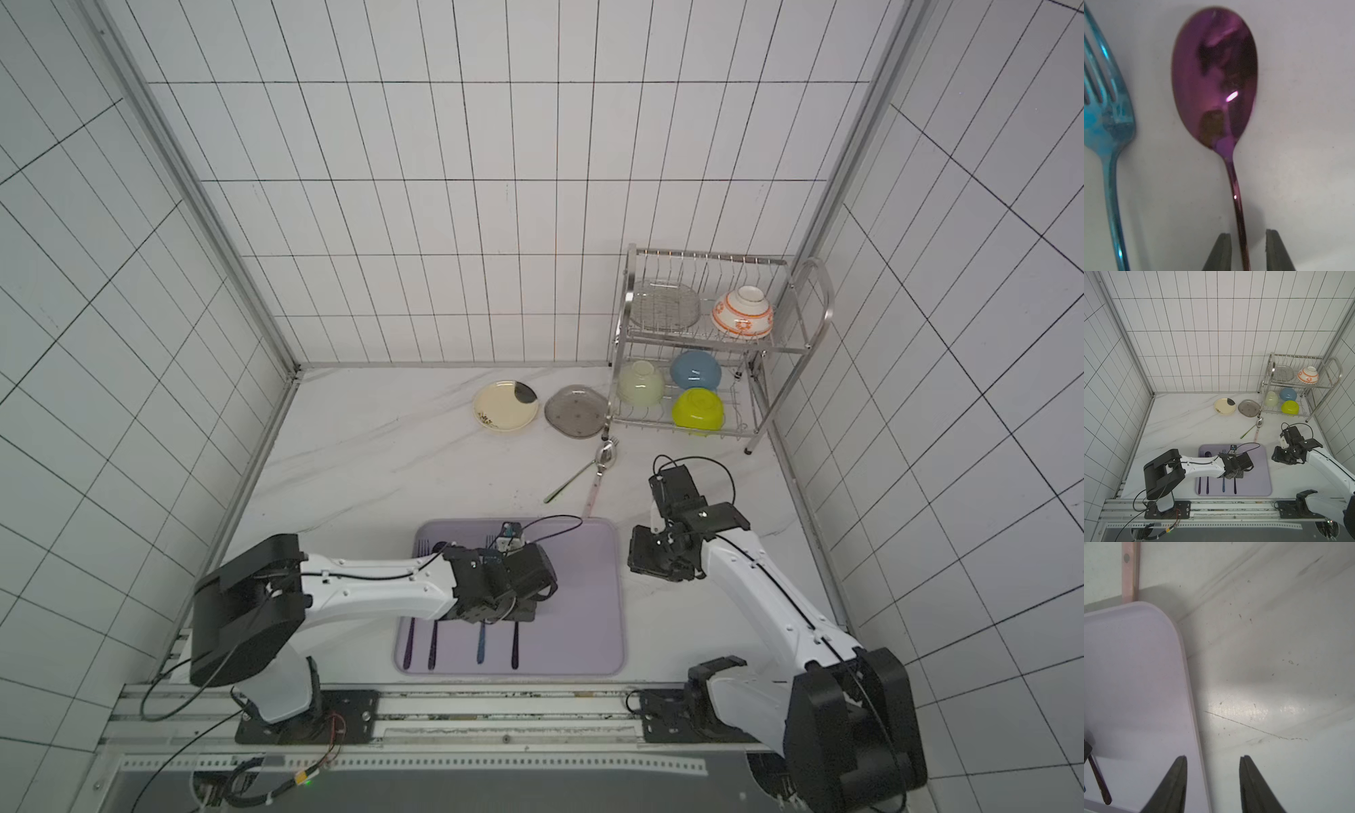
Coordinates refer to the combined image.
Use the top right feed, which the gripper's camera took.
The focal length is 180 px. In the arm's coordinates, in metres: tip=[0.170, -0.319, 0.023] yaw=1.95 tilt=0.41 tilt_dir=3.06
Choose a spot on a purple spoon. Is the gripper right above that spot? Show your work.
Purple spoon: at (1214, 78)
Where the gripper would land: (1236, 237)
Error right in the image ≈ -0.011 m
Error up in the image ≈ 0.073 m
Image right, in the arm's axes = (cos(yaw), sin(yaw)) = (cos(1.95), sin(1.95)) = (-0.370, 0.929)
Image up, in the arm's axes = (-sin(yaw), cos(yaw)) = (-0.929, -0.370)
Move = error right × image right + error up × image up = -0.011 × (-0.370, 0.929) + 0.073 × (-0.929, -0.370) = (-0.064, -0.037) m
Target = tip + move = (0.170, -0.319) + (-0.064, -0.037) = (0.106, -0.356) m
Distance to move = √((-0.064)² + (-0.037)²) = 0.074 m
Lined up (within 0.02 m)? 0.074 ≥ 0.02, so no
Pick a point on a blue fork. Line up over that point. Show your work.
Blue fork: at (1095, 87)
Where the gripper would land: (1236, 237)
Error right in the image ≈ -0.059 m
Error up in the image ≈ 0.071 m
Image right, in the arm's axes = (cos(yaw), sin(yaw)) = (cos(1.95), sin(1.95)) = (-0.370, 0.929)
Image up, in the arm's axes = (-sin(yaw), cos(yaw)) = (-0.929, -0.370)
Move = error right × image right + error up × image up = -0.059 × (-0.370, 0.929) + 0.071 × (-0.929, -0.370) = (-0.044, -0.081) m
Target = tip + move = (0.170, -0.319) + (-0.044, -0.081) = (0.126, -0.400) m
Distance to move = √((-0.044)² + (-0.081)²) = 0.092 m
Lined up to begin with (within 0.02 m)? 0.092 ≥ 0.02, so no
